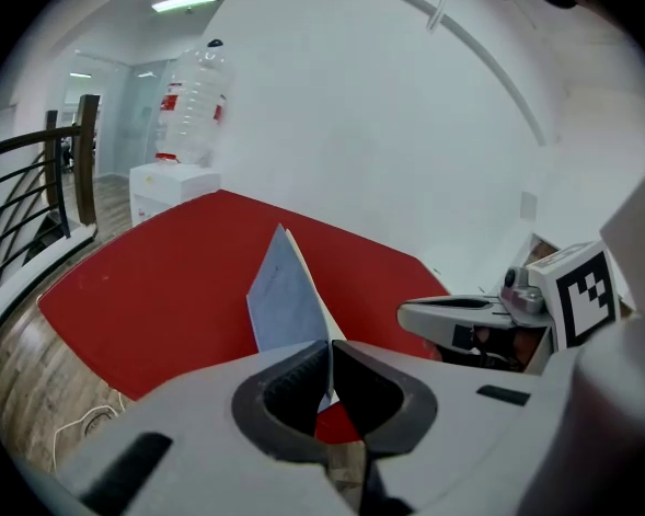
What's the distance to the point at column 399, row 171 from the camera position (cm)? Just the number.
70.7
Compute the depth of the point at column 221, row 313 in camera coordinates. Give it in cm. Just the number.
23.6
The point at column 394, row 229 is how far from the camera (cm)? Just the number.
85.9
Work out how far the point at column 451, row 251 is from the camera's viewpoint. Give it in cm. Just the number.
94.1
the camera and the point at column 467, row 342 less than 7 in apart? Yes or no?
yes
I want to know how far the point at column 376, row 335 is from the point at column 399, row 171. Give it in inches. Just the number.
29.5
